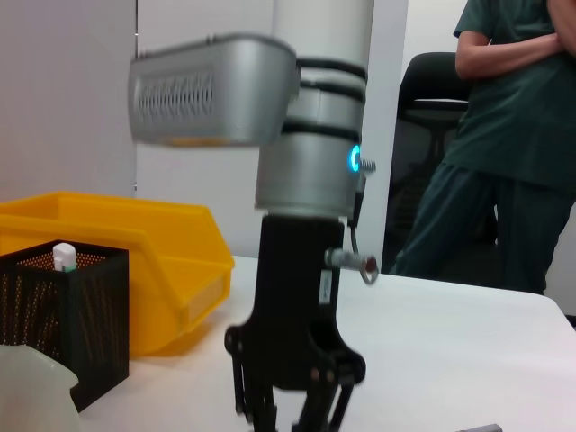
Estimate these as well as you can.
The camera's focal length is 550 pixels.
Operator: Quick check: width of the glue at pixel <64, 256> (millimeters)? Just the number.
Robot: 15
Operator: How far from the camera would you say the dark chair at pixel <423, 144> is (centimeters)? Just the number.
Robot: 231.9
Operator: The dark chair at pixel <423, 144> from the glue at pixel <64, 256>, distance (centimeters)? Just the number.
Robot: 210.6
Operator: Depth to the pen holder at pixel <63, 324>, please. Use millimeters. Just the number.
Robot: 386
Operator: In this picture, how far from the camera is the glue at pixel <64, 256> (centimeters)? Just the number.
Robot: 37.9
